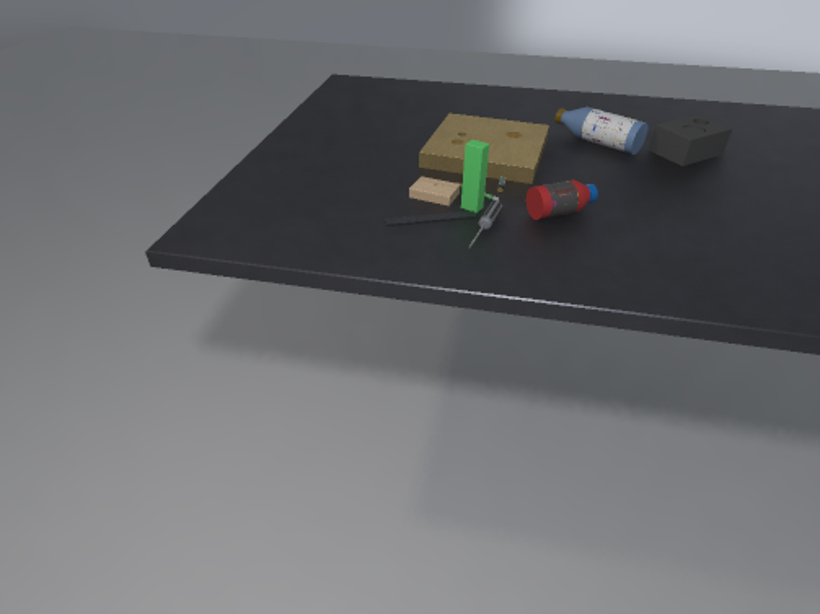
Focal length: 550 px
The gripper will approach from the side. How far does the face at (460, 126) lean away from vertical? around 90°
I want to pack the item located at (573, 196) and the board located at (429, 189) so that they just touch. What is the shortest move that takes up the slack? around 12 cm
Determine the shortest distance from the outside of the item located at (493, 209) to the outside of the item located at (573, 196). around 4 cm
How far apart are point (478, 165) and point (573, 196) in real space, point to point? around 16 cm
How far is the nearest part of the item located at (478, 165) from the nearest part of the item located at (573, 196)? around 7 cm
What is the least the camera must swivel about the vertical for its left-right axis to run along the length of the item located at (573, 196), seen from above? around 20°
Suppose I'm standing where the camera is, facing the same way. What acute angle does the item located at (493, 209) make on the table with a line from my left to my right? around 66°
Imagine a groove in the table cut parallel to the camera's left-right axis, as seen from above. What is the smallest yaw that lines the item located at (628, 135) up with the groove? around 43°
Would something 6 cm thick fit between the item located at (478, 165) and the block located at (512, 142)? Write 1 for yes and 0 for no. 1
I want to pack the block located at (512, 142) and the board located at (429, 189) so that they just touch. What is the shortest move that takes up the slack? around 7 cm
